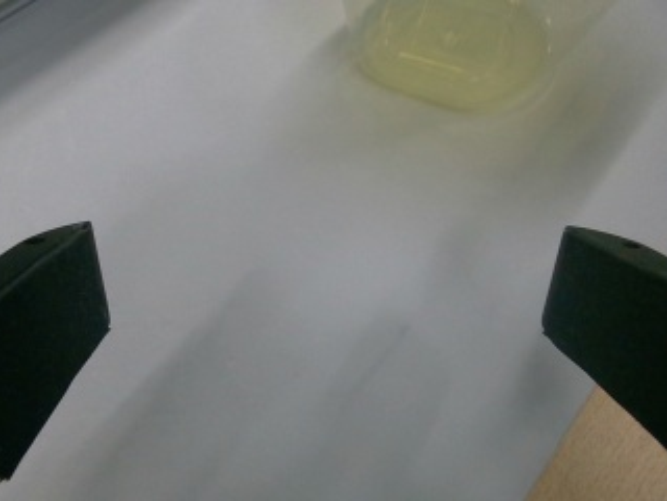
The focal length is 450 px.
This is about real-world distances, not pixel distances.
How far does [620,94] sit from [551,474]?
0.132m

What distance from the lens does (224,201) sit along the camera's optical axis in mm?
142

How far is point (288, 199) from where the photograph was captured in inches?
5.64

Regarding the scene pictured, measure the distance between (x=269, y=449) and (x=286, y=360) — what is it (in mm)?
22

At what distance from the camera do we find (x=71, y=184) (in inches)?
5.62

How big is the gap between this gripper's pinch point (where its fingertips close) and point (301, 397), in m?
0.037

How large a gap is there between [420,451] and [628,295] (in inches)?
2.39

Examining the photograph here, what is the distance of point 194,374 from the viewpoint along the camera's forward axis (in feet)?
0.384

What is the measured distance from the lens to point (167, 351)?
0.120 m

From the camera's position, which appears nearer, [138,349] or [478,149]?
[138,349]

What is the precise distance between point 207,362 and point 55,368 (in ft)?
0.166

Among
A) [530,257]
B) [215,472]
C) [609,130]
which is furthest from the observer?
[609,130]

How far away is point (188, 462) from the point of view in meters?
0.108

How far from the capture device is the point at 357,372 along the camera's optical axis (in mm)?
120

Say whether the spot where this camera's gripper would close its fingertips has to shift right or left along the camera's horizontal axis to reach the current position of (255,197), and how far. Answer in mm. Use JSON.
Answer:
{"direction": "left", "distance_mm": 25}

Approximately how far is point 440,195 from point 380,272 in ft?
0.111

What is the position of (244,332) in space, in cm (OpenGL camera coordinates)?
(-2.5, -2.3, -12.3)

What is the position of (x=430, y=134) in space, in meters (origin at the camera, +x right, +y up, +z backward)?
(0.032, 0.039, -0.157)

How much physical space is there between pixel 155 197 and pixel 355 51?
0.094 m

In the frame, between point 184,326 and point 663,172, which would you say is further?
point 663,172

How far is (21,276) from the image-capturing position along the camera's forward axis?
64 millimetres

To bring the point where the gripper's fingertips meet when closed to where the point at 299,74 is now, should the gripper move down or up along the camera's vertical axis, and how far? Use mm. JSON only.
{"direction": "up", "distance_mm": 68}

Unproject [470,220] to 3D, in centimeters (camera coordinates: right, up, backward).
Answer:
(4.1, 0.9, -14.2)

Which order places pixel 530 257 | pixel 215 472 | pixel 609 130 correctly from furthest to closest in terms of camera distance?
pixel 609 130
pixel 530 257
pixel 215 472

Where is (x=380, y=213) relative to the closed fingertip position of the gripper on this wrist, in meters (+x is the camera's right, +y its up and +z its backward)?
(0.014, 0.013, -0.030)

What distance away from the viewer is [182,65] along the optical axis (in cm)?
16.9
